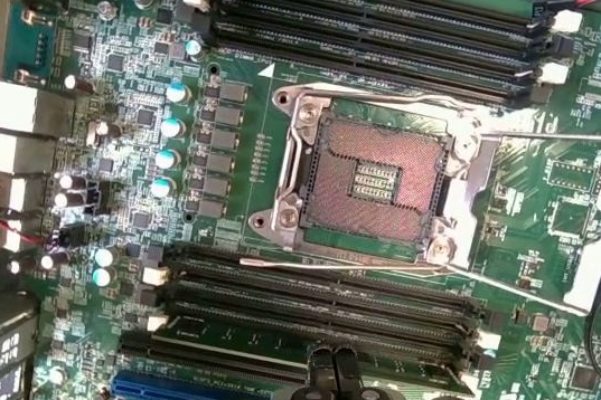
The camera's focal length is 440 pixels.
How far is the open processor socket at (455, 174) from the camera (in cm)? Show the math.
Real size ≈ 7.2 cm
Edge pixels: (436, 266), (471, 105)
Apparent size = √((471 − 436)² + (266 − 105)²) = 165 px
Distance = focal length × real size ÷ apparent size = 440 × 7.2 ÷ 165 = 19.2 cm
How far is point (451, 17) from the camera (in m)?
0.186
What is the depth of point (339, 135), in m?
0.193
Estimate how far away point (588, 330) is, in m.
0.189
